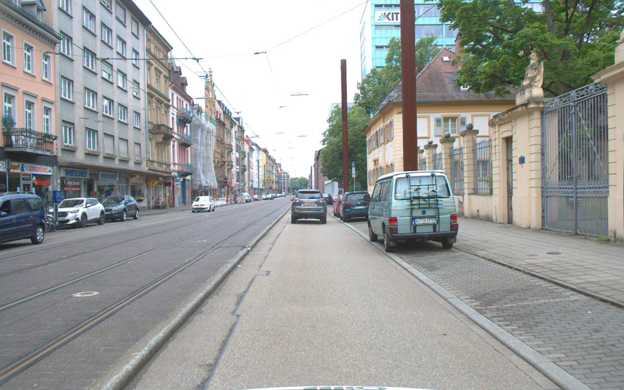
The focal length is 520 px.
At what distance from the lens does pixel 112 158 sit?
44276mm

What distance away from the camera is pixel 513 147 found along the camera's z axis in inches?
738

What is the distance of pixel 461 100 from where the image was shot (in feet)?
128

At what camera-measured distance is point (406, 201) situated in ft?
42.7

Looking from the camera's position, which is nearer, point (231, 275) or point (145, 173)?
point (231, 275)

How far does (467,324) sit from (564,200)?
1081 cm

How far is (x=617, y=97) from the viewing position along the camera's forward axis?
12311 millimetres

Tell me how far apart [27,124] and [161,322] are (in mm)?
30306

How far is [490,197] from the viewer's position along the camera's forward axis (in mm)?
21721

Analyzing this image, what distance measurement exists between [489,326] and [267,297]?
3.21 m

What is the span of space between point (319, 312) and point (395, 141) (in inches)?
1321

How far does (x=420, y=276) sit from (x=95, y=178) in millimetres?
37482

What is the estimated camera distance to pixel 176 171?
67673 mm

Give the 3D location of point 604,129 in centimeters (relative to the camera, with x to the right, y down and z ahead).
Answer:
(733, -151, 1340)

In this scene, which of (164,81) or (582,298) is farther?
(164,81)

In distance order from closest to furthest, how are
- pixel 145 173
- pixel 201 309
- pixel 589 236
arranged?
pixel 201 309
pixel 589 236
pixel 145 173

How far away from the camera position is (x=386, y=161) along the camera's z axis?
43.6 m

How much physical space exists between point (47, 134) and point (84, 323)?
31.8m

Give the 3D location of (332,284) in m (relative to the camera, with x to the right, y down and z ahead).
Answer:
(0.27, 1.50, 8.91)

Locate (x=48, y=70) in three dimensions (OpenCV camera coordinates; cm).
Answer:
(-1732, -747, 3380)

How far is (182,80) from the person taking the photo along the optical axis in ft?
244

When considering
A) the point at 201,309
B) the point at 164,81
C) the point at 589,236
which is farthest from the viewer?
the point at 164,81

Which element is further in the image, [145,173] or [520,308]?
[145,173]
